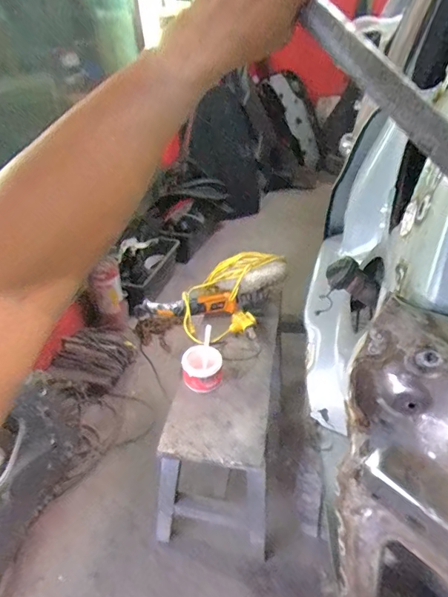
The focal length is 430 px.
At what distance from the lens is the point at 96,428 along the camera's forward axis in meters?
1.74

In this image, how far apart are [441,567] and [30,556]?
1341mm

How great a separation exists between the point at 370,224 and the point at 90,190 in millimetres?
855

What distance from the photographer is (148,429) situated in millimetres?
1763

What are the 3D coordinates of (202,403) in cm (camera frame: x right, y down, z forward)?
(-5.8, 27.6, 112.1)

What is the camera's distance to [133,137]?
0.998 feet

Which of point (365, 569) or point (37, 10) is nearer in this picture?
point (37, 10)

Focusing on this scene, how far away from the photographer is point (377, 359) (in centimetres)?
50.9

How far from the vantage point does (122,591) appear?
1314 millimetres

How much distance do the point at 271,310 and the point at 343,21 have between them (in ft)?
3.98

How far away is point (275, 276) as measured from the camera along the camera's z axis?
4.383 feet

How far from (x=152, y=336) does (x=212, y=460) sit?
138.4 centimetres

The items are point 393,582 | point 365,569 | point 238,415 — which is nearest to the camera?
point 365,569

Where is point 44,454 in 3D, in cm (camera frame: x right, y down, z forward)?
(-63.5, 55.3, 151.2)

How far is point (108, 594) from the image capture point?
1311 mm

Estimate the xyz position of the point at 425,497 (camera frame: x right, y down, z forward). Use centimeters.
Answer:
(21.9, 21.7, 46.4)

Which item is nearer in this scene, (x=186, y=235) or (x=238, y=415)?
(x=238, y=415)

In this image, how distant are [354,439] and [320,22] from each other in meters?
0.44

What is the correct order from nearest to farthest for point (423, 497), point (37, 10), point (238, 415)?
point (37, 10) → point (423, 497) → point (238, 415)

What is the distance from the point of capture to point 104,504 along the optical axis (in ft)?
4.98

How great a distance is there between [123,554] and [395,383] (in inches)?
49.80

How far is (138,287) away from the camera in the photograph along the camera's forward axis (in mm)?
2349

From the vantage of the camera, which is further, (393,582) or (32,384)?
(32,384)
